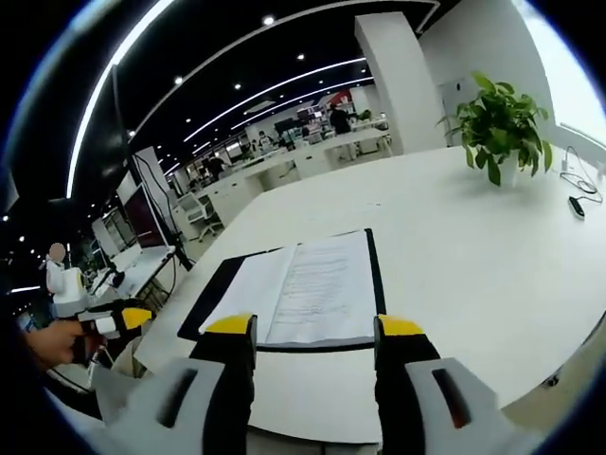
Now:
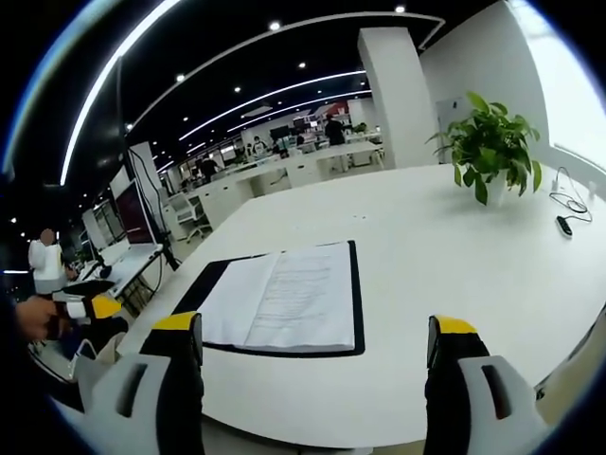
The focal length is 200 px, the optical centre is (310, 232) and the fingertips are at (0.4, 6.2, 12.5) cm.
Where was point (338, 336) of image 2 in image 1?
[363, 328]
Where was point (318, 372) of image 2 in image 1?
[343, 365]
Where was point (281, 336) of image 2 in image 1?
[304, 332]
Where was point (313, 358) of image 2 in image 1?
[337, 352]
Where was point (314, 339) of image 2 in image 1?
[338, 332]
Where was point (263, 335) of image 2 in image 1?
[285, 331]
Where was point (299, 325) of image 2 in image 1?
[322, 319]
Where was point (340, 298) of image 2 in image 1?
[361, 288]
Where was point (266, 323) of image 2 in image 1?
[287, 319]
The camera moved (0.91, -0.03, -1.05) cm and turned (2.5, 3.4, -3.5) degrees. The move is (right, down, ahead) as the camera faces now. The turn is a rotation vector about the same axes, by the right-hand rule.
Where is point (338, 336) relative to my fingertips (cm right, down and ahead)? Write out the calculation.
Match in image 1: (363, 328)
Lens distortion: too large to triangulate
Depth by eye ≈ 27.2 cm
Right of the camera ≈ 4.2 cm
Down from the camera ≈ 15.8 cm
From the fingertips = (right, down, depth) - fingertips = (4.2, 15.8, 27.2) - (0.4, 6.2, 12.5) = (3.8, 9.6, 14.7) cm
Between the fingers? no
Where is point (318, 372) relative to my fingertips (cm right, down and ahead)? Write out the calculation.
Match in image 1: (343, 365)
Lens distortion: too large to triangulate
Depth by eye ≈ 23.9 cm
Right of the camera ≈ 1.1 cm
Down from the camera ≈ 20.1 cm
From the fingertips = (right, down, depth) - fingertips = (1.1, 20.1, 23.9) - (0.4, 6.2, 12.5) = (0.7, 13.9, 11.4) cm
Between the fingers? no
